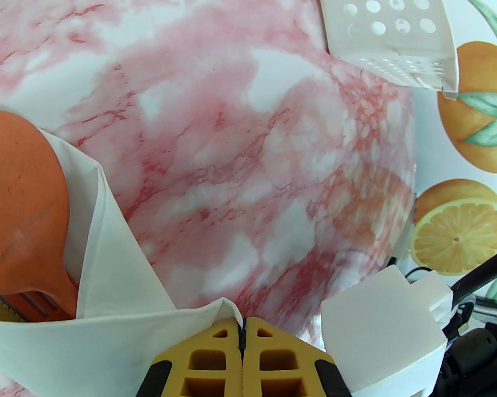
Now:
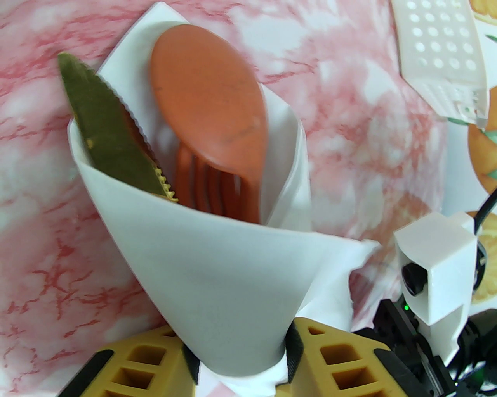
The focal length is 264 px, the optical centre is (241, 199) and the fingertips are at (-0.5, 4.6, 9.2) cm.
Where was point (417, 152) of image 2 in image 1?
[368, 140]
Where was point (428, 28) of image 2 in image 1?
out of view
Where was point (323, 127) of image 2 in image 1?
[159, 189]
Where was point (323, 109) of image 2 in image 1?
[154, 165]
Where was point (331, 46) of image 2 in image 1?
[163, 57]
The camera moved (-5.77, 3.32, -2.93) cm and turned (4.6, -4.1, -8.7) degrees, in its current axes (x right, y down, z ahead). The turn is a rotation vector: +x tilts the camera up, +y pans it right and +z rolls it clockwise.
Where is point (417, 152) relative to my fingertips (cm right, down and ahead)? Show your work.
Match in image 1: (368, 140)
Lens distortion: too large to triangulate
Depth by eye: about 22.8 cm
Right of the camera: about 18.8 cm
Down from the camera: about -5.0 cm
Offset = (right, down, depth) - fingertips = (18.8, -5.0, 22.8) - (-0.5, 4.6, 9.2) = (19.3, -9.6, 13.6) cm
Would closing now pinch that exact spot? no
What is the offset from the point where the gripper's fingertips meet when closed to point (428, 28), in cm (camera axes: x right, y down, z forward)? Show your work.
Match in image 1: out of view, so can't triangulate
Depth by eye: about 13.0 cm
Right of the camera: about 15.3 cm
Down from the camera: about -14.1 cm
Offset = (right, down, depth) - fingertips = (15.3, -14.1, 13.0) - (-0.5, 4.6, 9.2) = (15.8, -18.7, 3.8) cm
Would closing now pinch that exact spot? no
